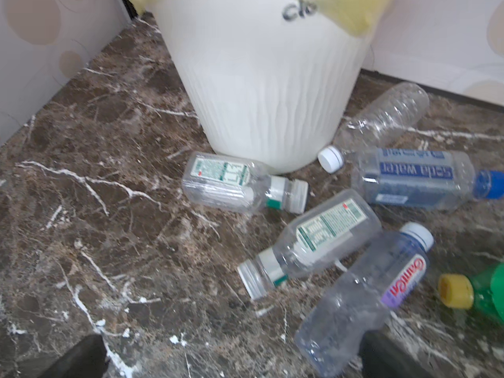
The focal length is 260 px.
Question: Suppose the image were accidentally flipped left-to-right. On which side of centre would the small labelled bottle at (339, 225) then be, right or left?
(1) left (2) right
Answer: 1

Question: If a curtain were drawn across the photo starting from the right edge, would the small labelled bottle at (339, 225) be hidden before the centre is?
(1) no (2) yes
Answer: 2

